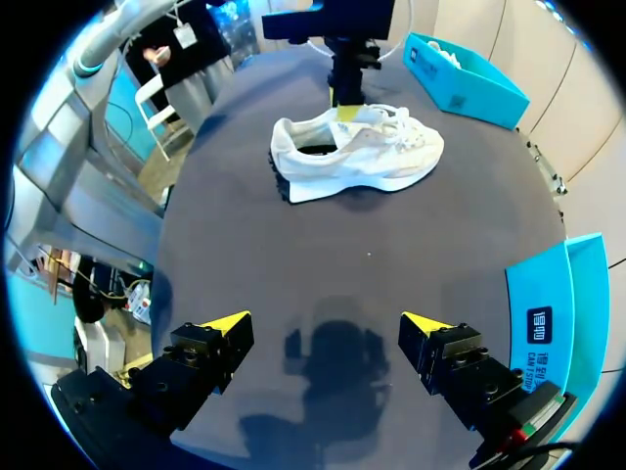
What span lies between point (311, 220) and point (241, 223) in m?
0.116

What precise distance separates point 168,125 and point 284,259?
2.940m

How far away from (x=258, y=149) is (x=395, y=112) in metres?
0.266

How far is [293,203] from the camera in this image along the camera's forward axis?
319 millimetres

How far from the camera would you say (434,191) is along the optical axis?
312 mm

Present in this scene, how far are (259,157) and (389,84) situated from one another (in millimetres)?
422

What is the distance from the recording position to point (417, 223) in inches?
11.57

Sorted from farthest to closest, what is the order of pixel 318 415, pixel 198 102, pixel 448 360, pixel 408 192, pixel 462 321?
pixel 198 102
pixel 408 192
pixel 462 321
pixel 318 415
pixel 448 360

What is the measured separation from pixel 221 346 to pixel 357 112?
0.996ft

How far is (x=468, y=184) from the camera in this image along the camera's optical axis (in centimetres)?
31.4

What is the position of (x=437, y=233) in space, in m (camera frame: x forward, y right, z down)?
(0.286, 0.172, -0.012)

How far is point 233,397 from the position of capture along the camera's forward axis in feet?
0.721

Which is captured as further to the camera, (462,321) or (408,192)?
(408,192)

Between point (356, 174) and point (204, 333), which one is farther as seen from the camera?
point (356, 174)

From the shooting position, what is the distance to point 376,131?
0.718 feet

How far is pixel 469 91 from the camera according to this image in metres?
0.311

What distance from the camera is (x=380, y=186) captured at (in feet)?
0.991

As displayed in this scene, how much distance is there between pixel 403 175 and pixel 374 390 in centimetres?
31.1

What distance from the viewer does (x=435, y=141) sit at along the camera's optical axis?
0.273m

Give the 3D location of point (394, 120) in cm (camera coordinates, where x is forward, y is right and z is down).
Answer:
(25.3, 9.9, -17.6)

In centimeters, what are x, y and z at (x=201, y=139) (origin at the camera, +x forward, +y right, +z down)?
(40.6, -31.9, -25.8)

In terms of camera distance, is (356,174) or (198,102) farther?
(198,102)

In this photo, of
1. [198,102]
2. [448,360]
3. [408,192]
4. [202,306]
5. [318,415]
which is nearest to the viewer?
[448,360]
